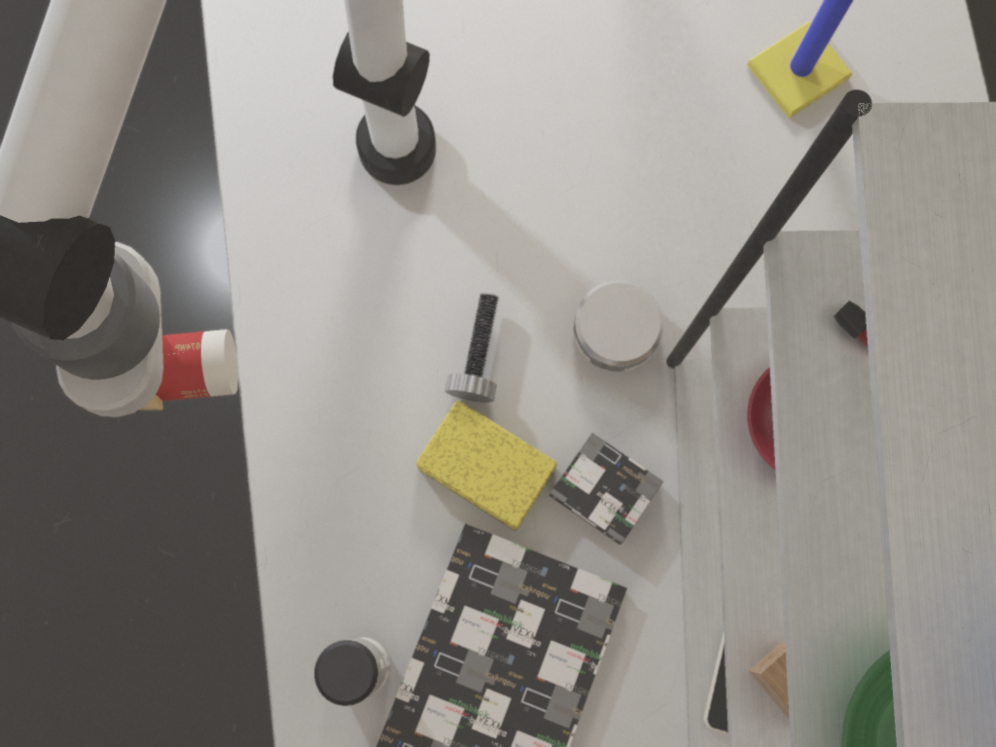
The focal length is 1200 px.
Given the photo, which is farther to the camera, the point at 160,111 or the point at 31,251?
the point at 160,111

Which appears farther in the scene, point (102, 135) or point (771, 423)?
point (771, 423)

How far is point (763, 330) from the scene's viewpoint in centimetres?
96.6

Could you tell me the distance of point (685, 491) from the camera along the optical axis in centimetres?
113.7

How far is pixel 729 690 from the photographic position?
0.910 metres

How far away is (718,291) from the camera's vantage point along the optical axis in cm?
90.8

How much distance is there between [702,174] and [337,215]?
370 mm

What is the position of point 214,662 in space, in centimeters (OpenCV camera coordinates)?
(-44.5, 45.4, 187.9)

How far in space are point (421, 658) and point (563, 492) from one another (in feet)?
0.658

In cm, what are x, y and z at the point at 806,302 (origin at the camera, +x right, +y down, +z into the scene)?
(19.8, -4.6, 76.7)

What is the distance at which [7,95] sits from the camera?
206.6 cm

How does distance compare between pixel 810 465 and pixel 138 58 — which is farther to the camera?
pixel 810 465

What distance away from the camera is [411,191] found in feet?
3.960

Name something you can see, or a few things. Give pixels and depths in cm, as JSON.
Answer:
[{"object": "can", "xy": [351, 670], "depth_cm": 98.3}, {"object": "box", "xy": [606, 488], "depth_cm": 112.1}]

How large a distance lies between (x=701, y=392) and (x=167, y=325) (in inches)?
44.07

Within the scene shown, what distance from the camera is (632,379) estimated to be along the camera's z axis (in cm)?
116.9

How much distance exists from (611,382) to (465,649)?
0.290 m

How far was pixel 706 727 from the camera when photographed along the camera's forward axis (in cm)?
109.5
